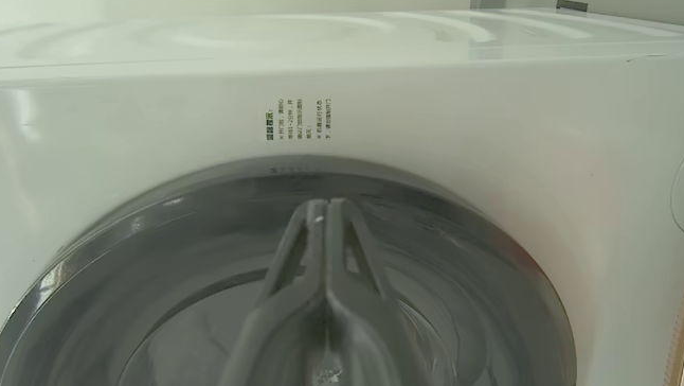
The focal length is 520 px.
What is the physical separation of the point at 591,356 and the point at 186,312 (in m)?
0.392

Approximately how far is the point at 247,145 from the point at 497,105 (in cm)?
19.6

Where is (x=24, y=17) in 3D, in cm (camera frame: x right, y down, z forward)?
(-53.3, -29.5, 87.7)

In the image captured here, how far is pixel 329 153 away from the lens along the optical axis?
0.402 meters

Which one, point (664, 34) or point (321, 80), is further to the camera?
point (664, 34)

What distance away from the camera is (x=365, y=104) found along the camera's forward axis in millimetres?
394

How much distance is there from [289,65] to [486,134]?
163mm

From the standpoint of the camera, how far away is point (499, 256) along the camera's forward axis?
0.408 metres

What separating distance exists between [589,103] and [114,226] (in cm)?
38.1

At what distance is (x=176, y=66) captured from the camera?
385mm

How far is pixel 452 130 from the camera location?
40.9 centimetres

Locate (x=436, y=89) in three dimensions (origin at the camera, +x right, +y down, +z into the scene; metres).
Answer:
(0.072, -0.079, 0.397)

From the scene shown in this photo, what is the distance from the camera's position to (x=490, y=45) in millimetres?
470

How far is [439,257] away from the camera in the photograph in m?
0.412

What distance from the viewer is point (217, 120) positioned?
0.385 m

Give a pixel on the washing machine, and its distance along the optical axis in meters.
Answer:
(351, 88), 0.390 meters

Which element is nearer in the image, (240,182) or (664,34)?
(240,182)
